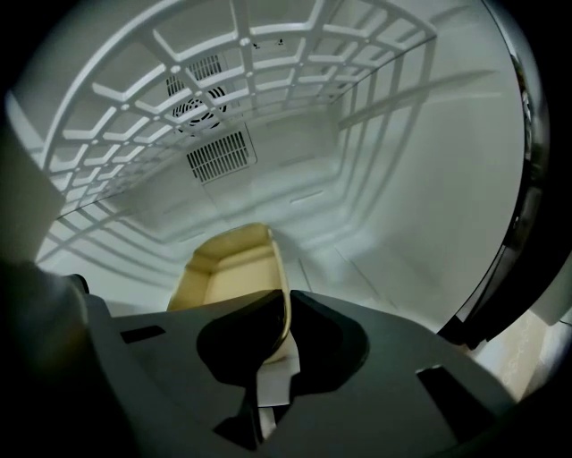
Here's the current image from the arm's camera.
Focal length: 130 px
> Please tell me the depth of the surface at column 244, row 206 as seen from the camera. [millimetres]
Approx. 207 mm
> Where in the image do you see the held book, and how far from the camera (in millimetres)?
No held book in this image
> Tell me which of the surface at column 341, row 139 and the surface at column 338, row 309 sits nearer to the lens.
The surface at column 338, row 309
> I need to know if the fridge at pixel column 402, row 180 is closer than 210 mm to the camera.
Yes
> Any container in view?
Yes
